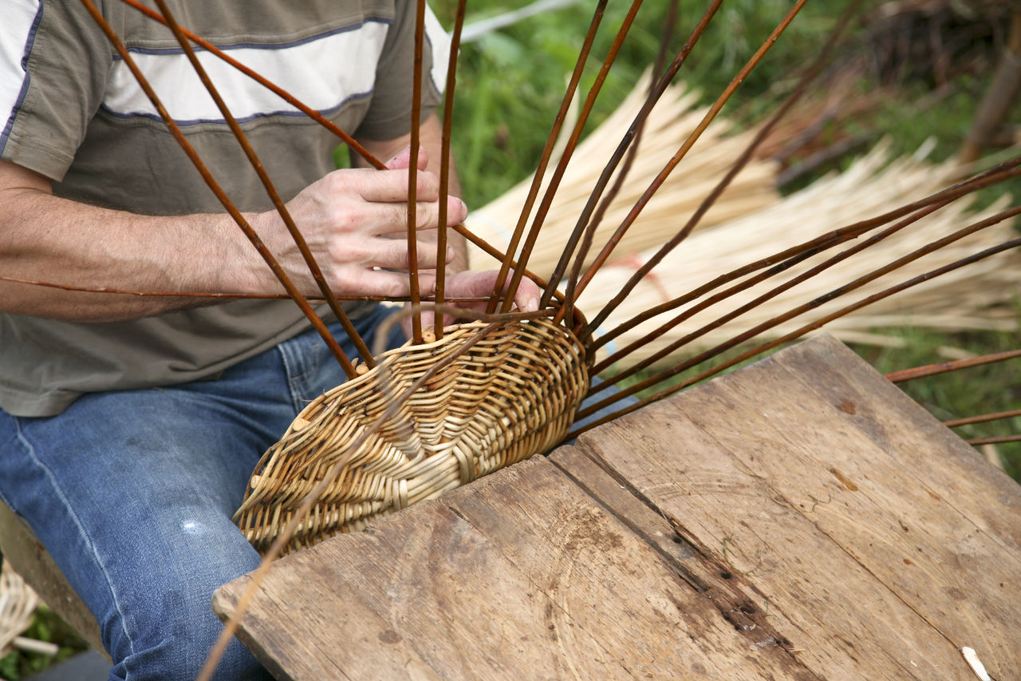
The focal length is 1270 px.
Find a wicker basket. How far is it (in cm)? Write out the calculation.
Location: (421, 430)
Edge pixels: (237, 516), (583, 350)
Size in pixels = √((583 − 237)² + (516 − 350)²) = 384 px
Real size ≈ 29.0 cm
Depth = focal length × real size ÷ size in pixels = 1270 × 29.0 ÷ 384 = 95.9 cm
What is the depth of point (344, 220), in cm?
94.4
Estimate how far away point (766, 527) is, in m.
0.910
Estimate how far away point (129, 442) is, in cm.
105.3
